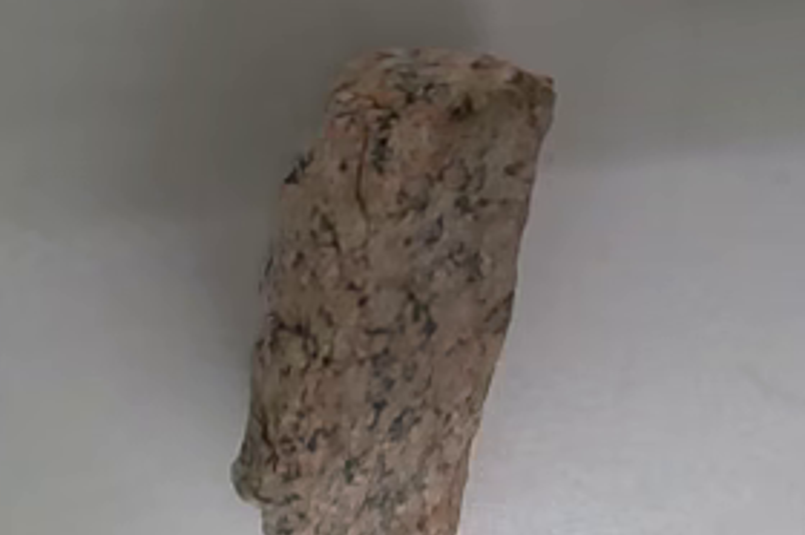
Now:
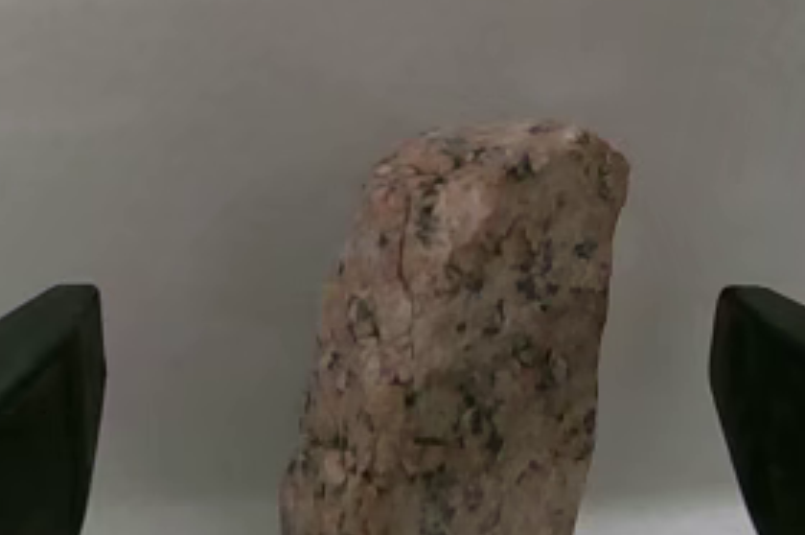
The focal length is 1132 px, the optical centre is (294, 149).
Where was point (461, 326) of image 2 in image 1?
[407, 240]
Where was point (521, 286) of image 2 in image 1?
[458, 203]
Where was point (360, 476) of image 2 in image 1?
[320, 361]
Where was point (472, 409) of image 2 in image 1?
[413, 303]
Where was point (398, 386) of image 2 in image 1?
[353, 291]
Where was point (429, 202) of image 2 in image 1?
[384, 135]
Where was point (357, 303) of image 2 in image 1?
[320, 215]
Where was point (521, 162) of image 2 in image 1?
[464, 103]
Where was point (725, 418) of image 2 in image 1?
on the gripper
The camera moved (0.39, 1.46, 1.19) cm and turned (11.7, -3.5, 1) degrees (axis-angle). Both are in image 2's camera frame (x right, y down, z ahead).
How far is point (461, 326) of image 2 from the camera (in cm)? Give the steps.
Match in image 1: (407, 240)
Lens distortion: small
Without the rotation = (407, 240) rotated by (-11.7, 3.5, -1) degrees = (487, 479)
Shift in y = 479 - 326 = 153 px
Pixels from centre = 479 - 149 = 330 px
Depth = (focal length * move down - pixels from centre * move ahead) / shift = (1132 * 1.46 - 330 * 1.19) / 153 = (1652.72 - 392.7) / 153 = 1260.02 / 153 = 8.2 cm
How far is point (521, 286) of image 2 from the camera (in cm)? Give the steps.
Match in image 1: (458, 203)
Lens distortion: small
Without the rotation = (458, 203) rotated by (-11.7, 3.5, -1) degrees = (539, 439)
Shift in y = 439 - 286 = 153 px
Pixels from centre = 439 - 149 = 290 px
Depth = (focal length * move down - pixels from centre * move ahead) / shift = (1132 * 1.46 - 290 * 1.19) / 153 = (1652.72 - 345.1) / 153 = 1307.62 / 153 = 8.5 cm
